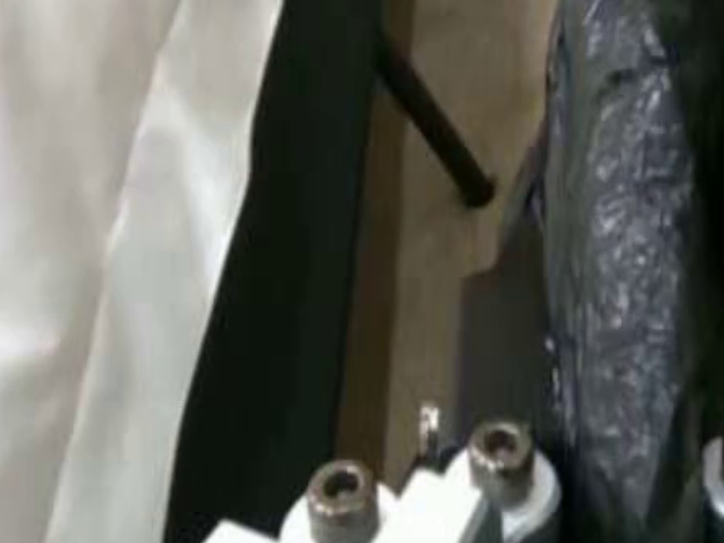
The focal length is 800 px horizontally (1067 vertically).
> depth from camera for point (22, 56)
approximately 25.4 centimetres
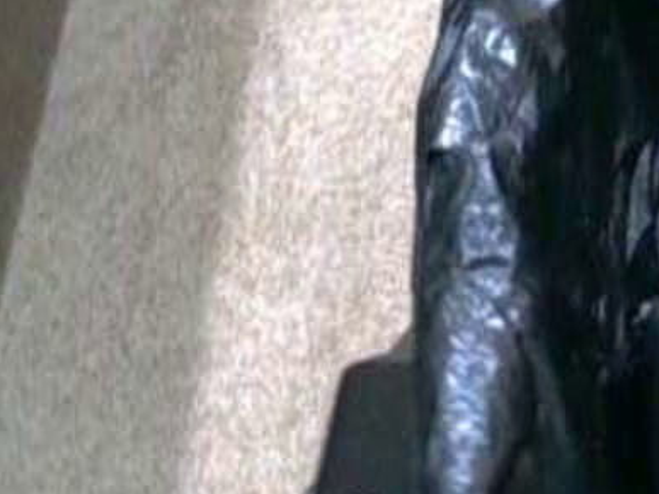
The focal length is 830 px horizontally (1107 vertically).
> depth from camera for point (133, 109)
approximately 51.3 centimetres
